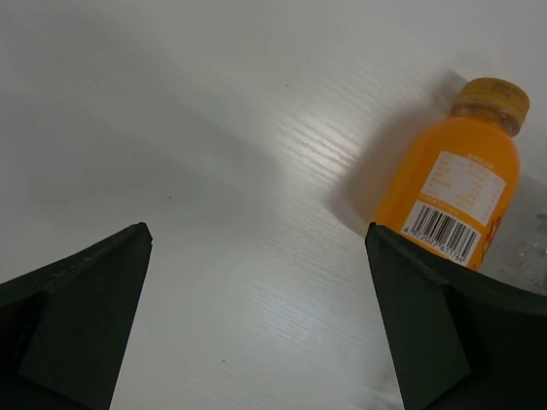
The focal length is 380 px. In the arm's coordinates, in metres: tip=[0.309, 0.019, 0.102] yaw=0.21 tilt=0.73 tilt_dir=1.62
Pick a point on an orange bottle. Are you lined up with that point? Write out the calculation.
Orange bottle: pixel (450, 195)
Spot straight below the gripper: (240, 191)
Gap right in the image ≈ 0.104 m
Gap up in the image ≈ 0.004 m
Image right, in the arm's axes = (cos(yaw), sin(yaw)) = (cos(0.21), sin(0.21)) = (0.978, 0.208)
Image up, in the arm's axes = (-sin(yaw), cos(yaw)) = (-0.208, 0.978)
Move = gap right × image right + gap up × image up = 0.104 × (0.978, 0.208) + 0.004 × (-0.208, 0.978) = (0.101, 0.026) m
Goal = tip + move = (0.309, 0.019) + (0.101, 0.026) = (0.410, 0.045) m
Length of the move = √(0.101² + 0.026²) = 0.104 m
Lined up (within 0.02 m)? 0.104 ≥ 0.02, so no
